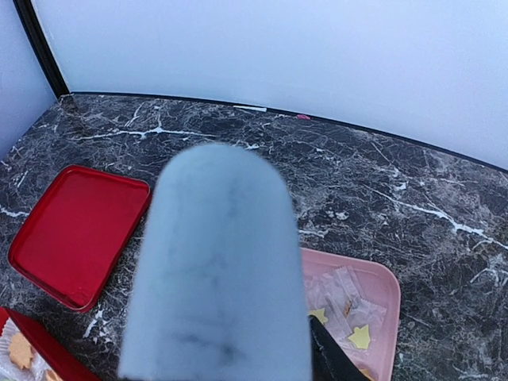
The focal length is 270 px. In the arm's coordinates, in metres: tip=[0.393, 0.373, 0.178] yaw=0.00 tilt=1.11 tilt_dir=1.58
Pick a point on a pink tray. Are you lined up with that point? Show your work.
Pink tray: at (378, 281)
Spot straight below the gripper: (254, 355)
Gap right in the image ≈ 0.132 m
Gap up in the image ≈ 0.064 m
Image right, in the arm's axes = (cos(yaw), sin(yaw)) = (cos(0.00), sin(0.00)) = (1.000, 0.000)
Image up, in the arm's axes = (-sin(yaw), cos(yaw)) = (0.000, 1.000)
Move = gap right * image right + gap up * image up = 0.132 * (1.000, 0.000) + 0.064 * (0.000, 1.000) = (0.132, 0.064) m
Goal = tip + move = (0.393, 0.373) + (0.132, 0.064) = (0.525, 0.437) m
Distance to move = sqrt(0.132^2 + 0.064^2) = 0.147 m
Lined up (within 0.02 m)? 0.147 >= 0.02, so no
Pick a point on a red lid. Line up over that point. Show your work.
Red lid: at (67, 246)
Spot straight below the gripper: (254, 355)
Gap right in the image ≈ -0.238 m
Gap up in the image ≈ 0.110 m
Image right, in the arm's axes = (cos(yaw), sin(yaw)) = (cos(0.00), sin(0.00)) = (1.000, 0.000)
Image up, in the arm's axes = (-sin(yaw), cos(yaw)) = (0.000, 1.000)
Move = gap right * image right + gap up * image up = -0.238 * (1.000, 0.000) + 0.110 * (0.000, 1.000) = (-0.238, 0.110) m
Goal = tip + move = (0.393, 0.373) + (-0.238, 0.110) = (0.155, 0.483) m
Distance to move = sqrt((-0.238)^2 + 0.110^2) = 0.262 m
Already lined up (within 0.02 m)? 0.262 >= 0.02, so no
